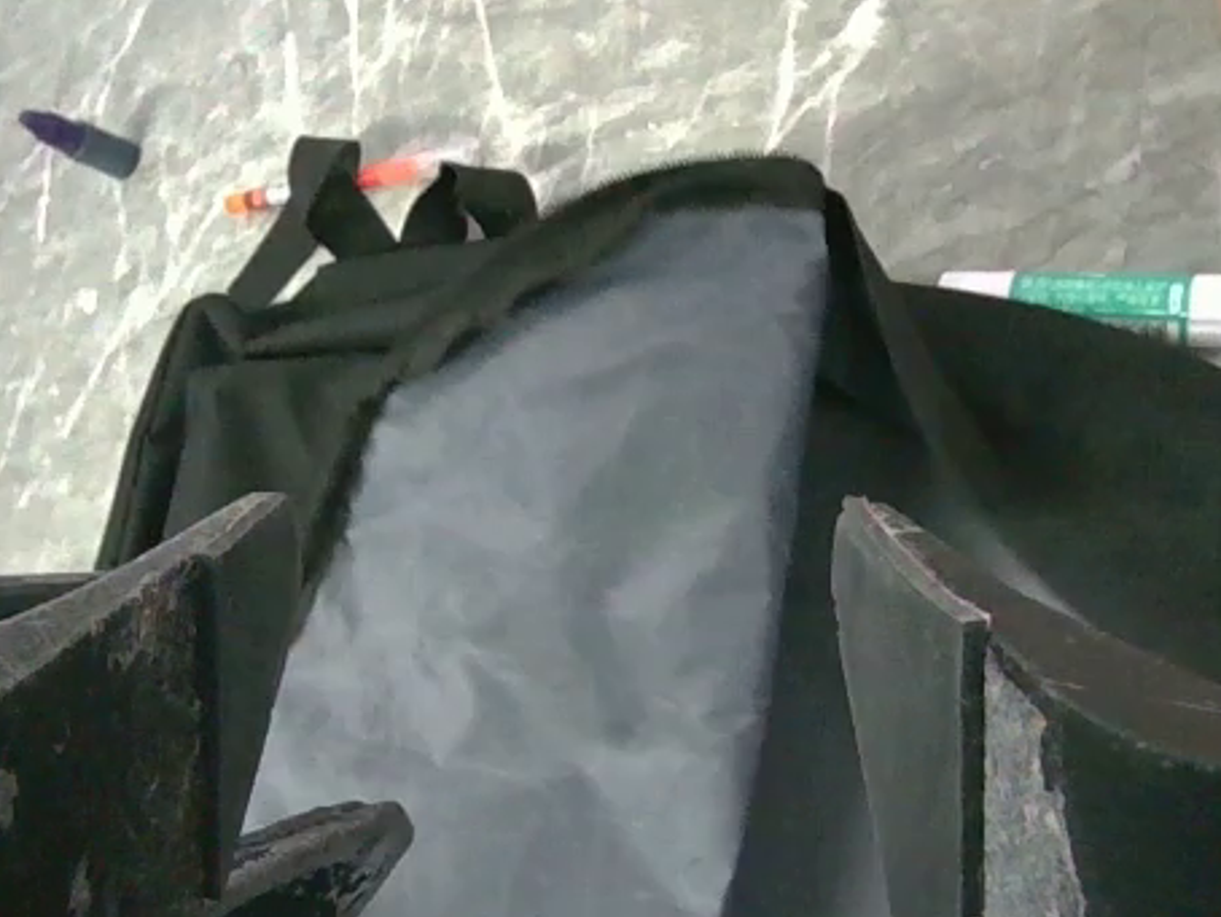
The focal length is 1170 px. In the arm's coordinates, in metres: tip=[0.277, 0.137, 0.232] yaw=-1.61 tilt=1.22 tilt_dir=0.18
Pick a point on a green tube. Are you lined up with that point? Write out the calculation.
Green tube: pixel (1095, 305)
Going straight down, the gripper lands at: (990, 646)
Error right in the picture ≈ 0.043 m
Error up in the picture ≈ 0.090 m
Picture right, in the arm's axes = (cos(yaw), sin(yaw)) = (cos(-1.61), sin(-1.61)) = (-0.039, -0.999)
Picture up, in the arm's axes = (-sin(yaw), cos(yaw)) = (0.999, -0.039)
Move = error right * picture right + error up * picture up = 0.043 * (-0.039, -0.999) + 0.090 * (0.999, -0.039) = (0.088, -0.046) m
New position = tip + move = (0.277, 0.137) + (0.088, -0.046) = (0.365, 0.091) m
Length of the move = sqrt(0.088^2 + (-0.046)^2) = 0.099 m
Lined up (within 0.02 m)? 0.099 >= 0.02, so no
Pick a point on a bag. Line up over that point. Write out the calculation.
Bag: pixel (1171, 531)
Going straight down, the gripper lands at: (990, 646)
Error right in the picture ≈ 0.056 m
Error up in the picture ≈ 0.020 m
Picture right, in the arm's axes = (cos(yaw), sin(yaw)) = (cos(-1.61), sin(-1.61)) = (-0.039, -0.999)
Picture up, in the arm's axes = (-sin(yaw), cos(yaw)) = (0.999, -0.039)
Move = error right * picture right + error up * picture up = 0.056 * (-0.039, -0.999) + 0.020 * (0.999, -0.039) = (0.018, -0.057) m
New position = tip + move = (0.277, 0.137) + (0.018, -0.057) = (0.295, 0.080) m
Length of the move = sqrt(0.018^2 + (-0.057)^2) = 0.060 m
Lined up to begin with (within 0.02 m)? 0.060 >= 0.02, so no
